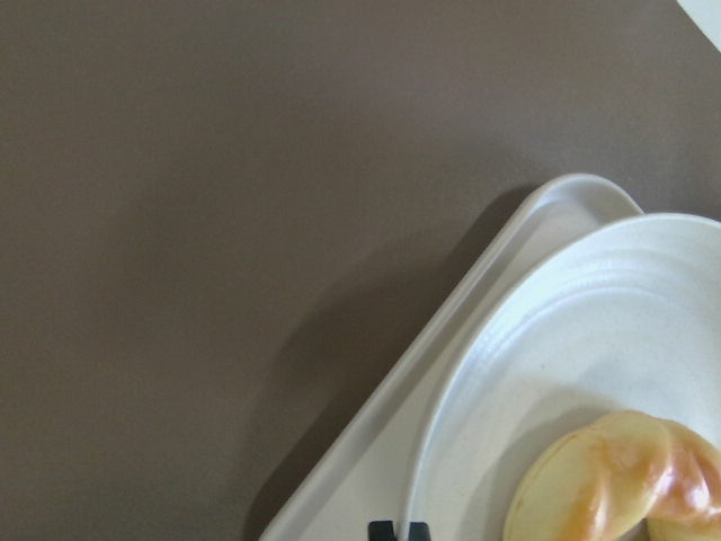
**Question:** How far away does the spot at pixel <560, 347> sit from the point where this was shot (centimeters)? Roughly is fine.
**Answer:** 20

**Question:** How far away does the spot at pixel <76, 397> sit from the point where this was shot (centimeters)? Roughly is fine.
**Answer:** 17

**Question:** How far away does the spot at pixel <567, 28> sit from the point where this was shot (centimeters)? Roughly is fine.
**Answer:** 23

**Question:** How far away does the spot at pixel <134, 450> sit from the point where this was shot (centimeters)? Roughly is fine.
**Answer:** 17

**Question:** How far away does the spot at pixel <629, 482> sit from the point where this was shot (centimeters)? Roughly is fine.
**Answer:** 18

